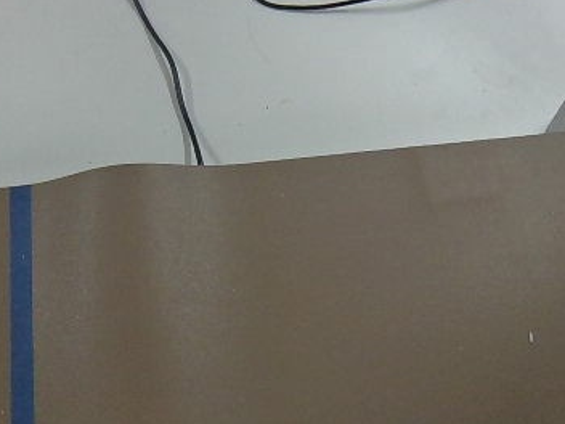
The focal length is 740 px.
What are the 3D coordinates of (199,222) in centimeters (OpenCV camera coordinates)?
(-4.1, 0.5, 37.6)

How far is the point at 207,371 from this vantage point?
347 millimetres

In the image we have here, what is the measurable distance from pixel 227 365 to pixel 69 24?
313mm

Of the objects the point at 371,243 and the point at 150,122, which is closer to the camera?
the point at 371,243

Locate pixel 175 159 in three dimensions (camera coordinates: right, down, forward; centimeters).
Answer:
(-7.1, -3.5, 51.0)

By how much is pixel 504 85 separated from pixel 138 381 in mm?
344

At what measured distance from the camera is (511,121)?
0.53 m

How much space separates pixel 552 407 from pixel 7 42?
0.43 metres

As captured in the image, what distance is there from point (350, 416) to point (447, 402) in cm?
4.6

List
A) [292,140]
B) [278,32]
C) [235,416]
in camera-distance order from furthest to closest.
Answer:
[278,32] > [292,140] > [235,416]

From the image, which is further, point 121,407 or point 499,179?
point 499,179

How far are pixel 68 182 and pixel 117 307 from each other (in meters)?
0.07

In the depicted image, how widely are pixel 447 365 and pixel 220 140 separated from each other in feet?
0.79

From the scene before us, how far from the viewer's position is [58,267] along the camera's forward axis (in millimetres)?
366

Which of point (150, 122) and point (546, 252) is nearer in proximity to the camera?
point (546, 252)

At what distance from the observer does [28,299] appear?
1.182ft

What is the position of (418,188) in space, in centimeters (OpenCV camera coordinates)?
(7.1, -1.2, 38.4)

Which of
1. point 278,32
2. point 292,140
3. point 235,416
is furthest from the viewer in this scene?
point 278,32

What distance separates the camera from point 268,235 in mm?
374

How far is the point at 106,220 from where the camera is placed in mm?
374

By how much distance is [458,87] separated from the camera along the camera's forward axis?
0.54 metres

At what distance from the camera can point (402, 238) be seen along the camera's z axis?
37.4cm

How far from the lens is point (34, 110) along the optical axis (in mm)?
524
